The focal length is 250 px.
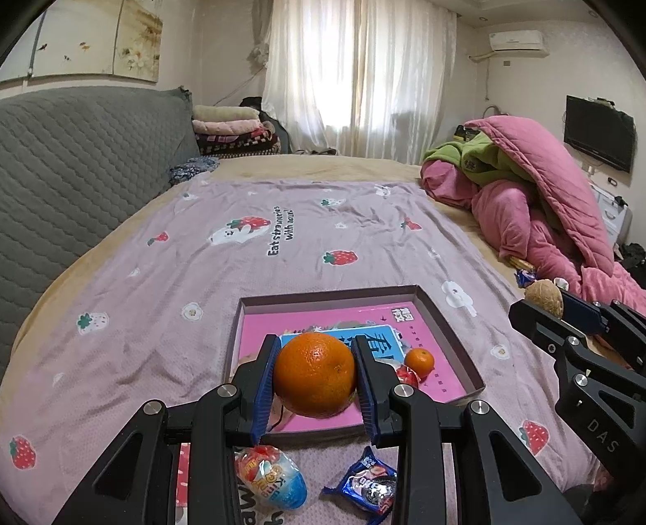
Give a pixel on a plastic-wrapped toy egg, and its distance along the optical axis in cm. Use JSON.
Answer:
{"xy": [270, 476], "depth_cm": 15.6}

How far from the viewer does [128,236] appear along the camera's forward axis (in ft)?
1.93

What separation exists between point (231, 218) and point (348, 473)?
65.9 centimetres

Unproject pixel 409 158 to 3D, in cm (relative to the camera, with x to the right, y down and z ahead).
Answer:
(106.1, -128.6, 281.8)

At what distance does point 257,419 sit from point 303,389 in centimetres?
2.6

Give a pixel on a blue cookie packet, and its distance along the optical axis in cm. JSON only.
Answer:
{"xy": [365, 486], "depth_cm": 16.7}

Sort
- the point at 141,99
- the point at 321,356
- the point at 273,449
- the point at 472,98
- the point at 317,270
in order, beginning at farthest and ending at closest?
the point at 472,98 → the point at 141,99 → the point at 317,270 → the point at 273,449 → the point at 321,356

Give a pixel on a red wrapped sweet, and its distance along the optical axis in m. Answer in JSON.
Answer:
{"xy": [407, 375], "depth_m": 0.243}

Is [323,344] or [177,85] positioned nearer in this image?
[323,344]

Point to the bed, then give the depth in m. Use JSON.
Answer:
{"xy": [115, 282], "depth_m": 0.417}

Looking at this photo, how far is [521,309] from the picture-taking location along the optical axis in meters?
0.11

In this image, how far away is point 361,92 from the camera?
2324 mm

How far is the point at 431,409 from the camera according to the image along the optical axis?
62 mm

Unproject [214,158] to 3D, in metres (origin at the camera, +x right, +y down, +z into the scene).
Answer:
(-0.687, -0.669, 1.431)

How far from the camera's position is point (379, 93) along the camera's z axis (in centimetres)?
235.1

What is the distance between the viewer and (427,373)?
0.926 ft

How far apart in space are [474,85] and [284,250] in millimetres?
3582

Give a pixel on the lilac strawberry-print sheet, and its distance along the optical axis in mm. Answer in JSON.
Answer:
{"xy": [177, 249], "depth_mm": 536}

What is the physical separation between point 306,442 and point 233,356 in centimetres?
14.7

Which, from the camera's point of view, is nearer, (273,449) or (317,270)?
(273,449)

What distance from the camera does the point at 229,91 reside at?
214.1 centimetres

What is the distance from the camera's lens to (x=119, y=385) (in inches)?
9.29

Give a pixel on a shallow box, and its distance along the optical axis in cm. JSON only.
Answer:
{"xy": [438, 331], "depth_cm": 35.4}
